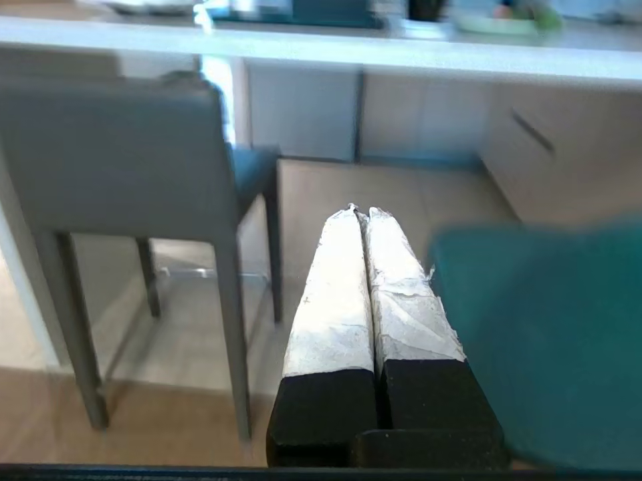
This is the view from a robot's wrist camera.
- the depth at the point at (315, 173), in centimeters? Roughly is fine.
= 246
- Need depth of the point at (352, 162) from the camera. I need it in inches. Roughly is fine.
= 103
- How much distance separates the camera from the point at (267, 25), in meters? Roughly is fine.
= 0.83
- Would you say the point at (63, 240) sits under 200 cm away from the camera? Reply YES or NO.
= YES
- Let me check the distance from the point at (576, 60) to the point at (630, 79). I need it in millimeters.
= 94
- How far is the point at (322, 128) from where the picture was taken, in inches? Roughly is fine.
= 99
